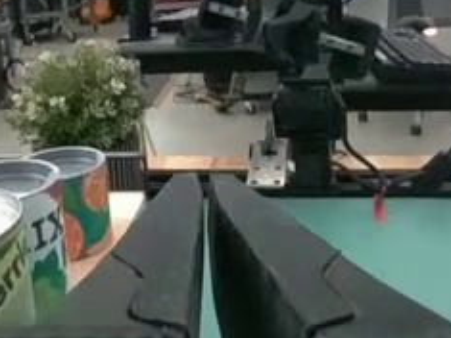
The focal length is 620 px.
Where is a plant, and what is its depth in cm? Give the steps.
Pixel: (79, 98)
Edges: (18, 92), (145, 96)
Span in the image = sqrt((145 - 18)^2 + (96 - 92)^2) = 127 px
Physical span ≈ 14.9 cm
Depth = focal length * physical span / span in the image = 620 * 14.9 / 127 = 72.7 cm
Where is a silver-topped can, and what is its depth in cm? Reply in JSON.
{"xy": [41, 194], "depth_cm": 30.0}
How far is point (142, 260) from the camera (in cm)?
7.2
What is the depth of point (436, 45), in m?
1.345
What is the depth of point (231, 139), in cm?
383.9
